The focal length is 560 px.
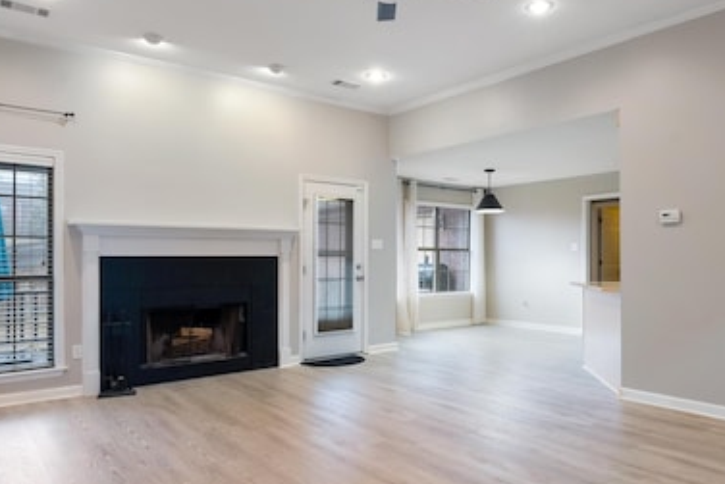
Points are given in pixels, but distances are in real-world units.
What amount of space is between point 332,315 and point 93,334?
2516mm

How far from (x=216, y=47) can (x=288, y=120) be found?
4.39 ft

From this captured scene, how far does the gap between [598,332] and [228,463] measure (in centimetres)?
384

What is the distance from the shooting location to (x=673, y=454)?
10.3ft

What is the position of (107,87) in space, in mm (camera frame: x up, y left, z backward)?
(1359, 2246, -5212)

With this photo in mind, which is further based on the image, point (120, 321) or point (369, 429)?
point (120, 321)

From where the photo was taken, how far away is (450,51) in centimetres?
494

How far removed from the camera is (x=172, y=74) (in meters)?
5.56

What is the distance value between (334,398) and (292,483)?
1.78 metres

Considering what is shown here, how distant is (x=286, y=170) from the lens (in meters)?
6.21

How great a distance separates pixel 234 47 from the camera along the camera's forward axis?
5.03 metres

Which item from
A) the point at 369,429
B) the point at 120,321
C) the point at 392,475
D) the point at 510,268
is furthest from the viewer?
the point at 510,268

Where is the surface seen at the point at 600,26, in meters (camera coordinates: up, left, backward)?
(1.70, -1.89, -4.32)

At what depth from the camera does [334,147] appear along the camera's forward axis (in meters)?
6.57

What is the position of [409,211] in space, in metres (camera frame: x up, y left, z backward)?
(0.49, -0.80, -9.04)

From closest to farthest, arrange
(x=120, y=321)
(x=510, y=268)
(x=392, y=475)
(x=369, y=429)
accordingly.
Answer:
(x=392, y=475) → (x=369, y=429) → (x=120, y=321) → (x=510, y=268)

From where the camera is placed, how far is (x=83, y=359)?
16.4 feet

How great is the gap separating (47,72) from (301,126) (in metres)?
2.40

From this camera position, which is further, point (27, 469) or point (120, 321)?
point (120, 321)

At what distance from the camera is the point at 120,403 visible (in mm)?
4657

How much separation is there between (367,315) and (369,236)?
967 mm

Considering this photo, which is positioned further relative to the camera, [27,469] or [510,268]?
[510,268]

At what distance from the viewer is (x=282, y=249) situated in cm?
611
